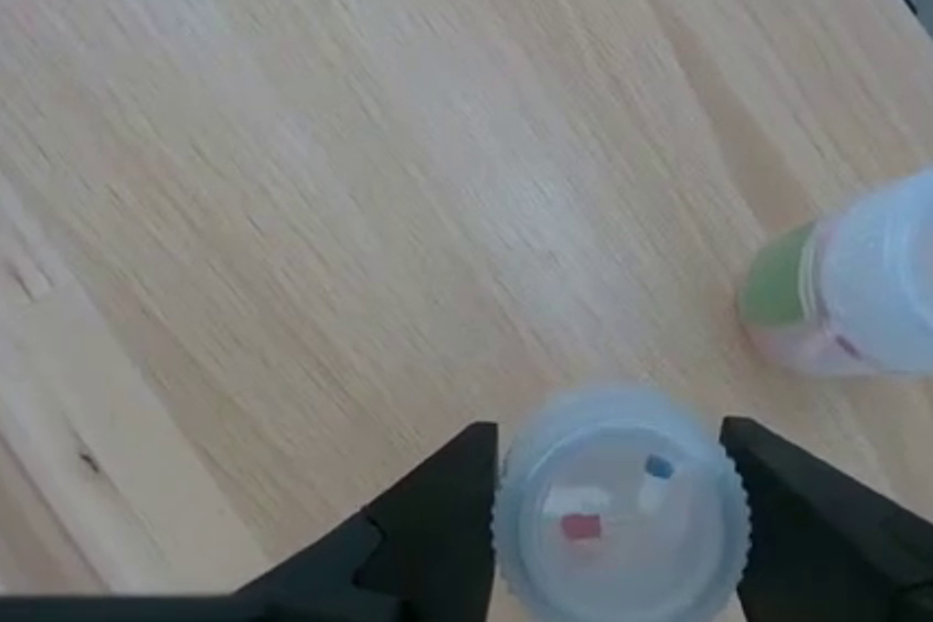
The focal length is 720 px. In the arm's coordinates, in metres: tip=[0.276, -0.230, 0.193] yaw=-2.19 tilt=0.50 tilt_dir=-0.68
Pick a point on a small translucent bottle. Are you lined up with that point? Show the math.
Small translucent bottle: at (618, 523)
Going straight down, the gripper lands at: (605, 452)
Offset right in the picture ≈ 0.000 m
Offset up in the picture ≈ -0.009 m
Picture right, in the arm's axes = (cos(yaw), sin(yaw)) = (cos(-2.19), sin(-2.19)) = (-0.580, -0.814)
Picture up, in the arm's axes = (-sin(yaw), cos(yaw)) = (0.814, -0.580)
Move = offset right × picture right + offset up × picture up = 0.000 × (-0.580, -0.814) + (-0.009) × (0.814, -0.580) = (-0.007, 0.005) m
New position = tip + move = (0.276, -0.230) + (-0.007, 0.005) = (0.269, -0.225) m
Length of the move = √((-0.007)² + 0.005²) = 0.009 m
Lined up (within 0.02 m)? 0.009 < 0.02, so yes
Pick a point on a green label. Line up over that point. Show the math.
Green label: at (777, 281)
Going straight down, the gripper lands at: (605, 452)
Offset right in the picture ≈ 0.038 m
Offset up in the picture ≈ 0.032 m
Picture right, in the arm's axes = (cos(yaw), sin(yaw)) = (cos(-2.19), sin(-2.19)) = (-0.580, -0.814)
Picture up, in the arm's axes = (-sin(yaw), cos(yaw)) = (0.814, -0.580)
Move = offset right × picture right + offset up × picture up = 0.038 × (-0.580, -0.814) + 0.032 × (0.814, -0.580) = (0.004, -0.049) m
New position = tip + move = (0.276, -0.230) + (0.004, -0.049) = (0.280, -0.279) m
Length of the move = √(0.004² + (-0.049)²) = 0.049 m
Lined up before the move (within 0.02 m)? 0.049 ≥ 0.02, so no
